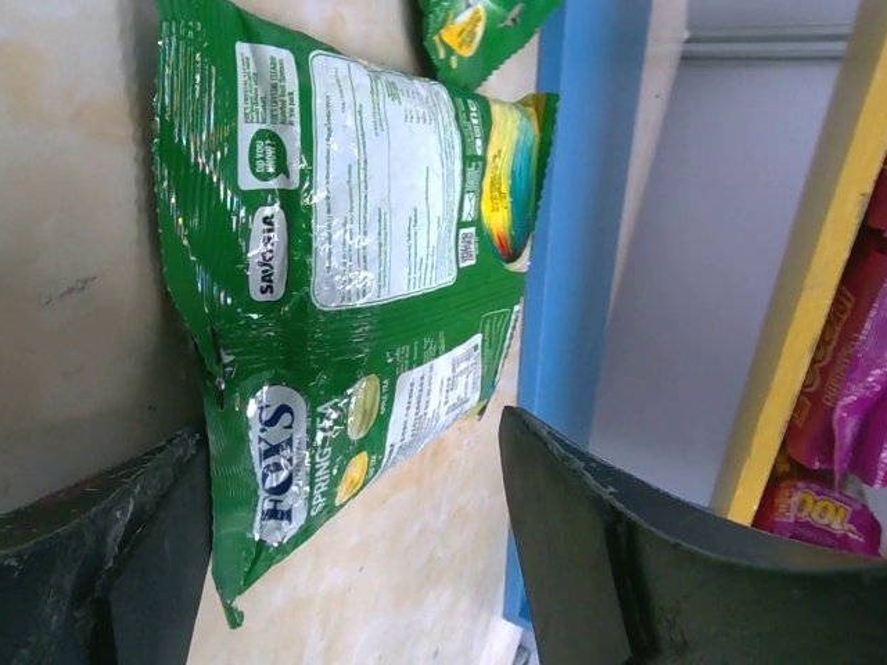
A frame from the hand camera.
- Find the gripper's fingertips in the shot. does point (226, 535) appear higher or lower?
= Lower
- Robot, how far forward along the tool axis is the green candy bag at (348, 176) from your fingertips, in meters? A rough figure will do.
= 0.03
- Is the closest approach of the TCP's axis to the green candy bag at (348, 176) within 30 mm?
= No
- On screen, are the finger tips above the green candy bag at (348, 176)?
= No
